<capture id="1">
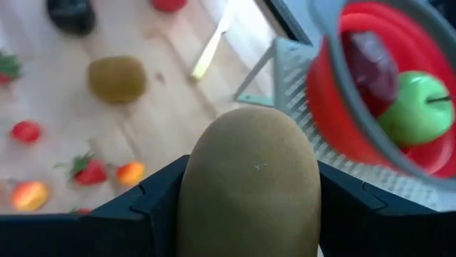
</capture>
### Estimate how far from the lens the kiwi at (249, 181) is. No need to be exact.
3 in

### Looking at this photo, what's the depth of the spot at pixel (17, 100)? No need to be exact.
11 in

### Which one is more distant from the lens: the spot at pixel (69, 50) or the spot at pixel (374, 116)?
The spot at pixel (69, 50)

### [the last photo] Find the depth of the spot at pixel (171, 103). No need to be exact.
14 in

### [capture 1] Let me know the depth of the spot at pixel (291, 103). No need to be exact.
10 in

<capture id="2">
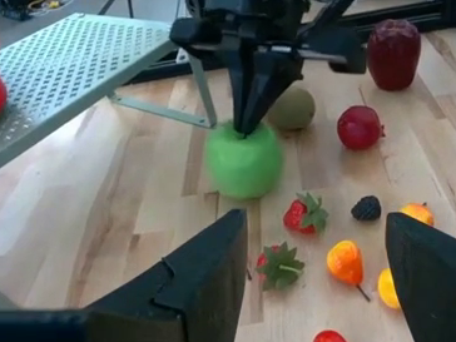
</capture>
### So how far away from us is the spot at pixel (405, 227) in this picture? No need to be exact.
4 in

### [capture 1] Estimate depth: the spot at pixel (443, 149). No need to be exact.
9 in

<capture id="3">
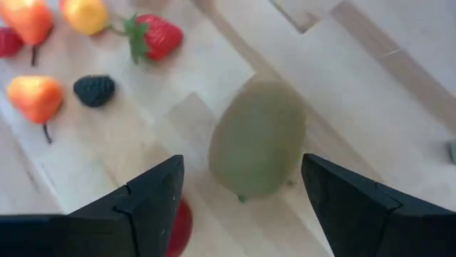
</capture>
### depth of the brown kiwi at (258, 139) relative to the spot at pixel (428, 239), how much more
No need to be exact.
4 in

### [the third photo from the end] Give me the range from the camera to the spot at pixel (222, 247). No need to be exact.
3 in

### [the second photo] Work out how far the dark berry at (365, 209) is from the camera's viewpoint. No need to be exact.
14 in

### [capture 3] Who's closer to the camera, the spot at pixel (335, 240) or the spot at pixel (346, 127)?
The spot at pixel (335, 240)

